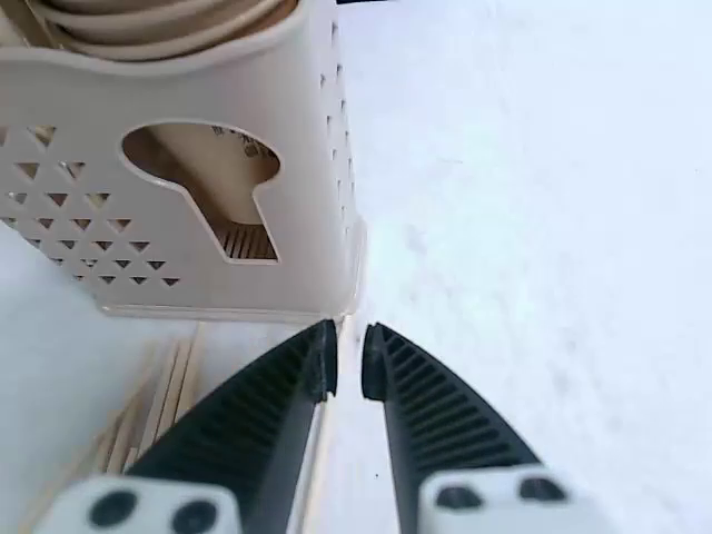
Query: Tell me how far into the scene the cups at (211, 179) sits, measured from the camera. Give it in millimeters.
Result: 177
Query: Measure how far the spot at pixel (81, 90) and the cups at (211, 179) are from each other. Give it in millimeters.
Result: 51
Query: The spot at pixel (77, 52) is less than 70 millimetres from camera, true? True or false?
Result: False.
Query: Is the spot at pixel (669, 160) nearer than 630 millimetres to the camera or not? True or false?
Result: True.
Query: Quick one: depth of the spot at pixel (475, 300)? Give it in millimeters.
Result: 256
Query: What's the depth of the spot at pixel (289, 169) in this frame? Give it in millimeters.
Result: 158
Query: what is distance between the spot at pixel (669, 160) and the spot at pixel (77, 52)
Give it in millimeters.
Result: 310
